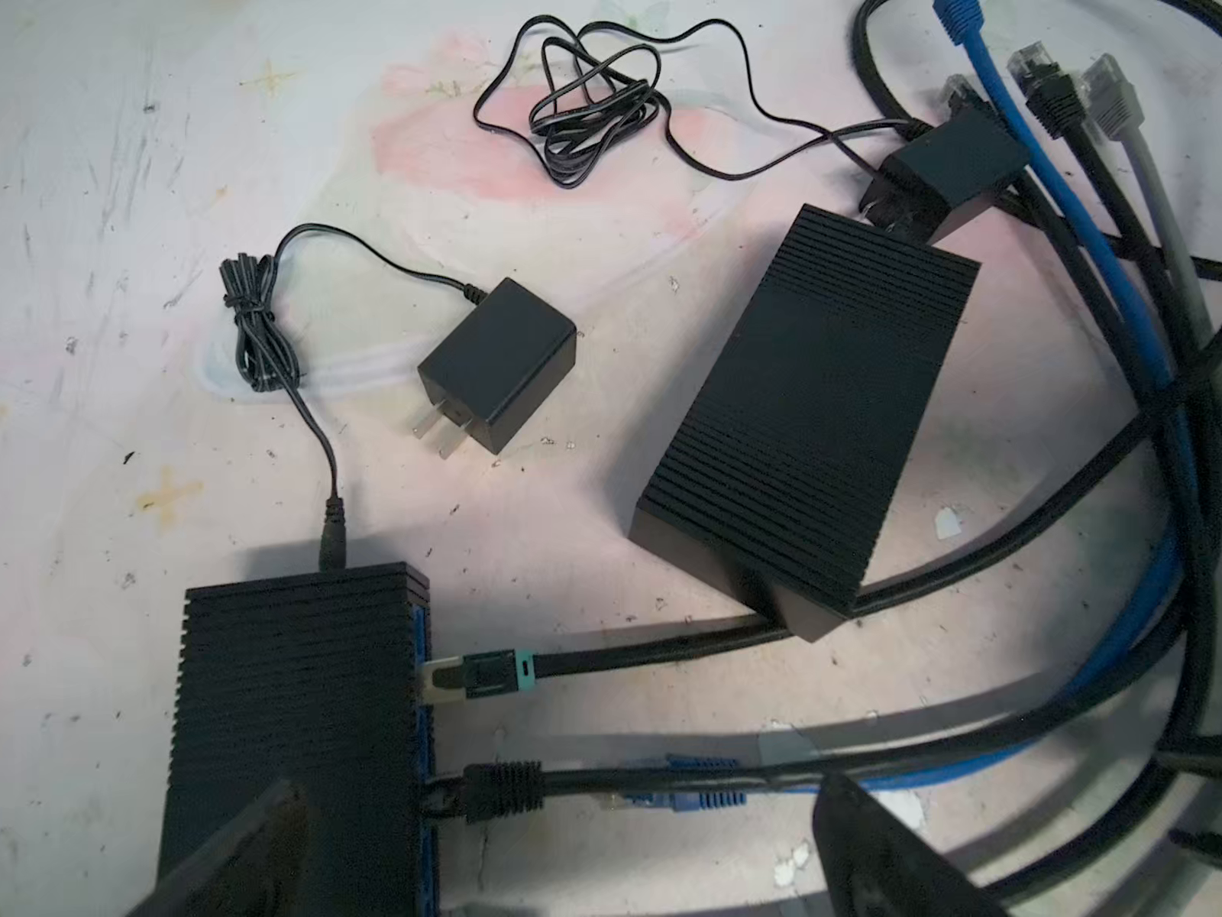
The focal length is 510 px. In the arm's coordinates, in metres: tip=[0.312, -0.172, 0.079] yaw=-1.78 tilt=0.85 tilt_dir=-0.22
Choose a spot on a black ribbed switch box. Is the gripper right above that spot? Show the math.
Black ribbed switch box: at (296, 698)
Spot straight below the gripper: (548, 772)
Offset right in the image ≈ -0.069 m
Offset up in the image ≈ 0.019 m
Image right, in the arm's axes = (cos(yaw), sin(yaw)) = (cos(-1.78), sin(-1.78)) = (-0.208, -0.978)
Image up, in the arm's axes = (-sin(yaw), cos(yaw)) = (0.978, -0.208)
Move = offset right × image right + offset up × image up = -0.069 × (-0.208, -0.978) + 0.019 × (0.978, -0.208) = (0.033, 0.064) m
Goal = tip + move = (0.312, -0.172) + (0.033, 0.064) = (0.345, -0.108) m
Length of the move = √(0.033² + 0.064²) = 0.072 m
Lined up (within 0.02 m)? 0.072 ≥ 0.02, so no
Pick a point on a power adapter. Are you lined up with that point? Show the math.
Power adapter: at (502, 358)
Spot straight below the gripper: (548, 772)
Offset right in the image ≈ -0.016 m
Offset up in the image ≈ 0.122 m
Image right, in the arm's axes = (cos(yaw), sin(yaw)) = (cos(-1.78), sin(-1.78)) = (-0.208, -0.978)
Image up, in the arm's axes = (-sin(yaw), cos(yaw)) = (0.978, -0.208)
Move = offset right × image right + offset up × image up = -0.016 × (-0.208, -0.978) + 0.122 × (0.978, -0.208) = (0.123, -0.010) m
Goal = tip + move = (0.312, -0.172) + (0.123, -0.010) = (0.435, -0.182) m
Length of the move = √(0.123² + (-0.010)²) = 0.123 m
Lined up (within 0.02 m)? 0.123 ≥ 0.02, so no
